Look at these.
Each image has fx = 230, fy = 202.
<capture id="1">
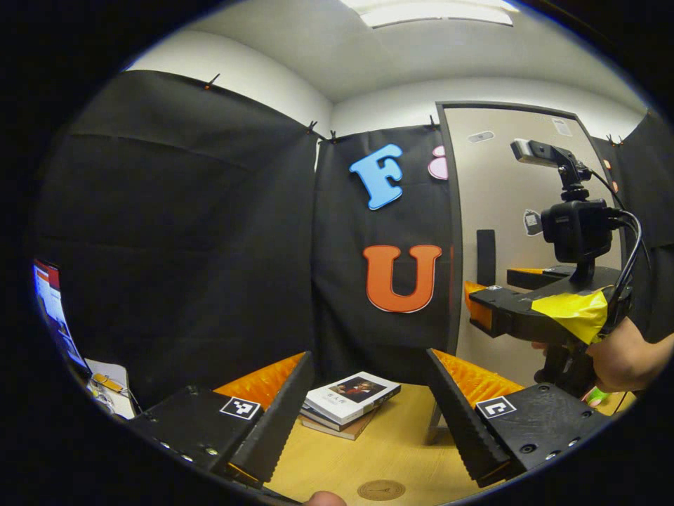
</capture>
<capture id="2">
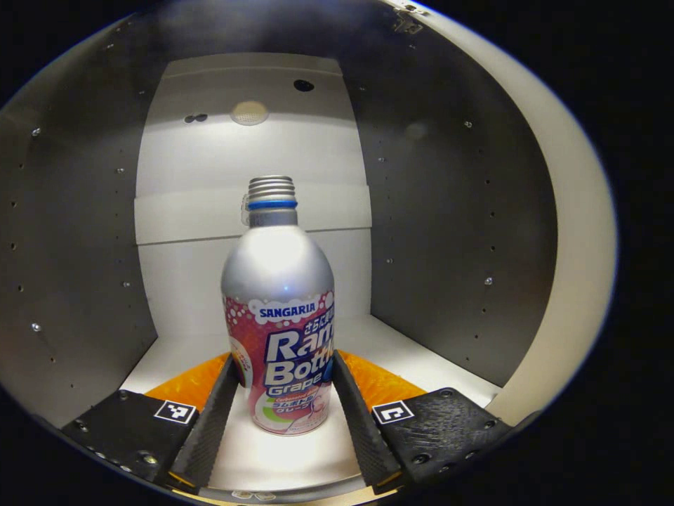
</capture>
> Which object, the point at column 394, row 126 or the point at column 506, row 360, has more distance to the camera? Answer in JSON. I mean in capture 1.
{"value": "point at column 394, row 126"}
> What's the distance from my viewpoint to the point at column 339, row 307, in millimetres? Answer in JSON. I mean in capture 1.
{"value_mm": 883}
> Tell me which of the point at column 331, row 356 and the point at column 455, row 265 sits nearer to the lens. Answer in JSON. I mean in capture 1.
{"value": "point at column 455, row 265"}
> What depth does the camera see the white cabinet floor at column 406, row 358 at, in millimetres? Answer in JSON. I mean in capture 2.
{"value_mm": 219}
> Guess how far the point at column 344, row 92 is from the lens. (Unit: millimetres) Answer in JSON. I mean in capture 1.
{"value_mm": 1599}
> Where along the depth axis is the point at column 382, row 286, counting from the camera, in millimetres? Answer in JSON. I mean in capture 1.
{"value_mm": 815}
